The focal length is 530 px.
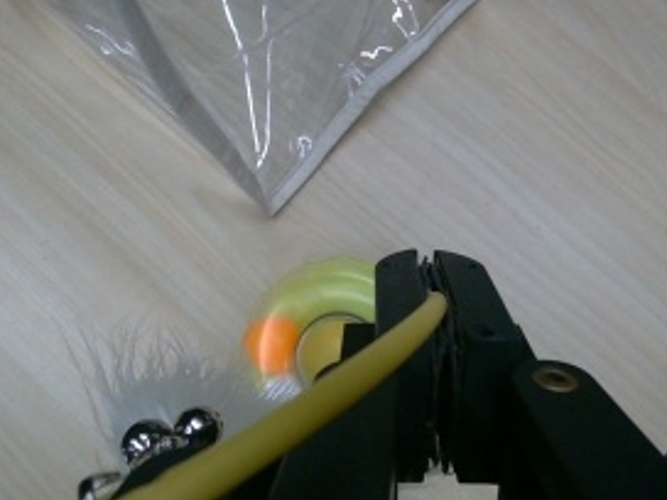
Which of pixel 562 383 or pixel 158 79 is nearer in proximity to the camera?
pixel 562 383

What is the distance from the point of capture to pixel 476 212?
1.023 feet

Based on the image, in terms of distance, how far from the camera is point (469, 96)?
1.073 feet

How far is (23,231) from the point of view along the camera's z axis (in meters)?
0.32

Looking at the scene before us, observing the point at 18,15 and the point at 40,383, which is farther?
the point at 18,15

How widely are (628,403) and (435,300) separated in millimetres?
263

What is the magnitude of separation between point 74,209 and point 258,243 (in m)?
0.11

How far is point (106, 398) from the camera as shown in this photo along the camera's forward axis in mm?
297

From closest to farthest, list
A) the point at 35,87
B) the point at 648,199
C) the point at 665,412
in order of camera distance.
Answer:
1. the point at 665,412
2. the point at 648,199
3. the point at 35,87

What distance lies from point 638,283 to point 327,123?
20.8cm

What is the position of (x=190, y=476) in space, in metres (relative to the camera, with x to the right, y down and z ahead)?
(-0.015, 0.024, 0.056)

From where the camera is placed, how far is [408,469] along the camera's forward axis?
77 millimetres

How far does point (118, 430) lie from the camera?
11.53 inches

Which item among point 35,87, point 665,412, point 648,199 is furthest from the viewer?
point 35,87

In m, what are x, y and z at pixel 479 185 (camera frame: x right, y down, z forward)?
(0.088, -0.039, 0.315)

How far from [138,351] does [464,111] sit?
0.24 meters

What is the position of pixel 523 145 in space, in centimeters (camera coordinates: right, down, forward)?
(11.7, -6.4, 32.0)

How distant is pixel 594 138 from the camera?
0.32 metres

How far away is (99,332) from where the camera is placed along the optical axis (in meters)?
0.30

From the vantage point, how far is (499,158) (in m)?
0.32

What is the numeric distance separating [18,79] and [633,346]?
39.8cm

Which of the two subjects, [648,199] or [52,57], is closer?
[648,199]

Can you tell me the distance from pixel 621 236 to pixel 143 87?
302 mm
